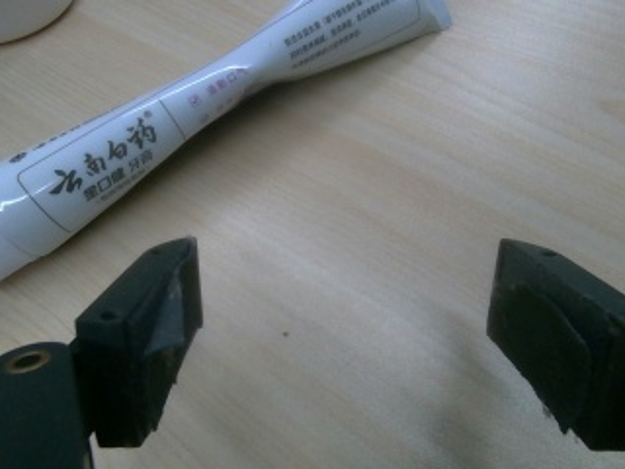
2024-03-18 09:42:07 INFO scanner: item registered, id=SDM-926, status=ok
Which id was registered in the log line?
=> The registered id is SDM-926.
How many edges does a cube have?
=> Twelve edges
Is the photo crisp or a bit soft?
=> The photo is a bit soft and grainy, with muted lighting.
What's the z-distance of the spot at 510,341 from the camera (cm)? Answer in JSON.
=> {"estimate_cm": 9}
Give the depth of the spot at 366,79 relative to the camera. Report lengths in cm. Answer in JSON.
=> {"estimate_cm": 17}
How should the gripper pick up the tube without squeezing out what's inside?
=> Grip it gently across its narrow width, using only enough force to lift it.
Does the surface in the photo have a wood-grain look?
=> Yes, it has a light wood-grain look.
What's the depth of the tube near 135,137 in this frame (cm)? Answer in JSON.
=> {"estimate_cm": 12}
